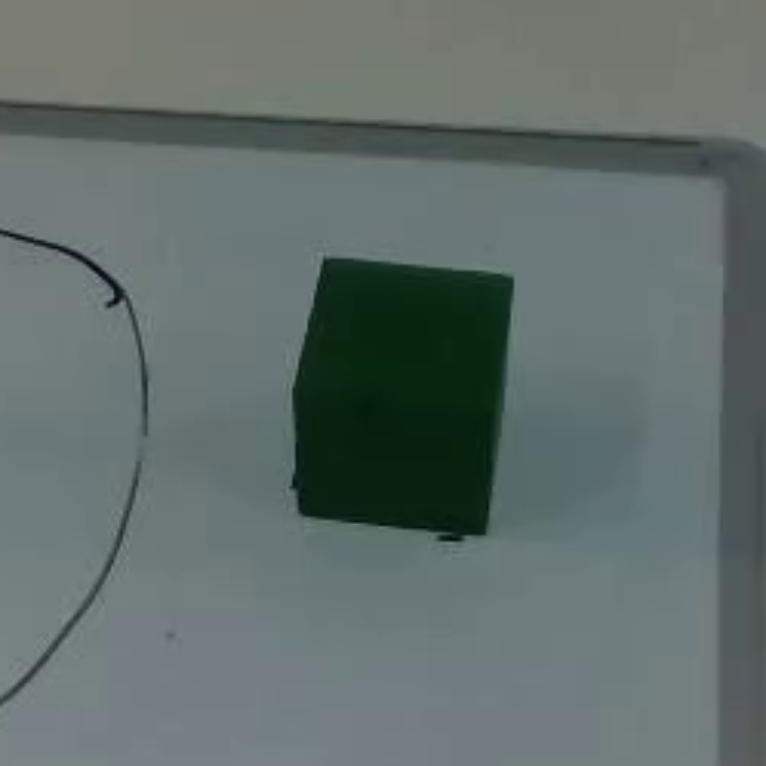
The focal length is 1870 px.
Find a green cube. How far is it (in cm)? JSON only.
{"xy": [398, 398], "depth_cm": 44.6}
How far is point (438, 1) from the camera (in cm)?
64.3
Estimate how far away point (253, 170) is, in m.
0.58
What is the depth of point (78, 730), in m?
0.45
